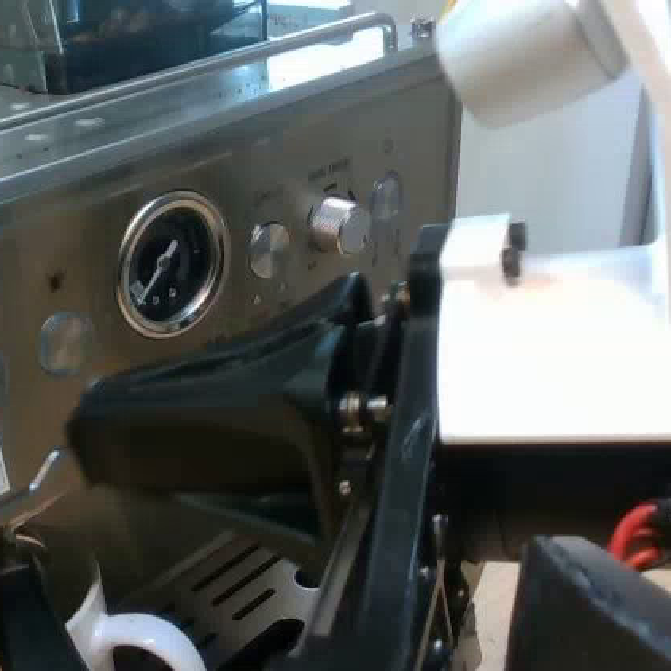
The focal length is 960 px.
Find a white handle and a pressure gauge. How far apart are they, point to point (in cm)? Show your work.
White handle: at (143, 632), depth ~ 36.4 cm
Pressure gauge: at (172, 261), depth ~ 29.6 cm
Offset in the image plane ~ 13.0 cm
Depth offset = 36.4 - 29.6 = 6.8 cm
Straight-line distance = sqrt(offset in the image plane**2 + depth offset**2) = sqrt(13.0**2 + 6.8**2) = 14.7 cm
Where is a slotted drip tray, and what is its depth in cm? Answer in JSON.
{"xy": [239, 603], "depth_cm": 48.9}
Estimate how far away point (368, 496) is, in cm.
17.1
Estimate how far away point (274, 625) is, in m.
0.475
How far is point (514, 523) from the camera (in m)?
0.178
